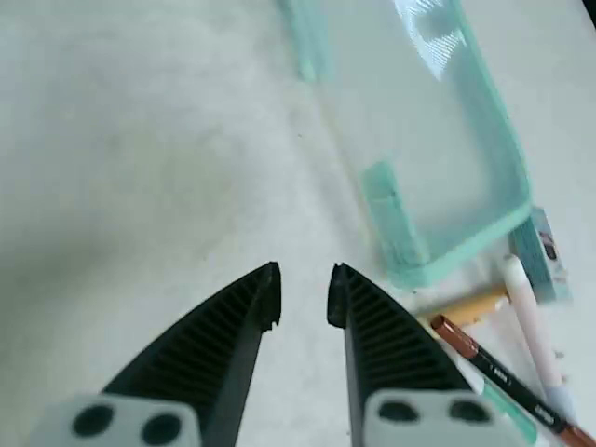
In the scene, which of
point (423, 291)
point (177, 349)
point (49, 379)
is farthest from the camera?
point (423, 291)

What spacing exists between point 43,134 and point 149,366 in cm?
11.9

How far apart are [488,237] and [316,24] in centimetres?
16.2

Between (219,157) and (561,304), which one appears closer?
(219,157)

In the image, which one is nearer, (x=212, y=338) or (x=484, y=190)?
(x=212, y=338)

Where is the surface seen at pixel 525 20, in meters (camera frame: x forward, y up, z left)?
(0.349, 0.169, -0.181)

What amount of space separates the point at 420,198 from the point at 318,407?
0.423ft

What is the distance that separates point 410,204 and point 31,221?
0.602 ft

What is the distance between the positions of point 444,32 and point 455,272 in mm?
171

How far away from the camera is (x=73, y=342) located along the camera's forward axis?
0.495 feet

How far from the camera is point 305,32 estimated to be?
235 millimetres

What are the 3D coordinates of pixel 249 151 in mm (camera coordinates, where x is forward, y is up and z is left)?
(202, 35, 28)

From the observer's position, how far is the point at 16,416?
138mm

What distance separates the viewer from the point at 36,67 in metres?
0.17

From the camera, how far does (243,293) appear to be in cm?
11.9

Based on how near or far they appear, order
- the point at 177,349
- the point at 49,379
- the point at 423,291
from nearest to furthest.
the point at 177,349
the point at 49,379
the point at 423,291

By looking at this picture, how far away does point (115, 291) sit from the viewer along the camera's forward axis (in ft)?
0.53

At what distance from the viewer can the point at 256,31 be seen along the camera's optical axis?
0.729 ft

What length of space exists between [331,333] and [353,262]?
0.04 meters

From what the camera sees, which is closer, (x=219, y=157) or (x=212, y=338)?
(x=212, y=338)

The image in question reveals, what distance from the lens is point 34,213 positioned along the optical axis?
15.5 cm

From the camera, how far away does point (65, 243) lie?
6.19 inches

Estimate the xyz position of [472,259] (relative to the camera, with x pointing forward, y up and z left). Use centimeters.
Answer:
(25.6, -2.2, -10.1)
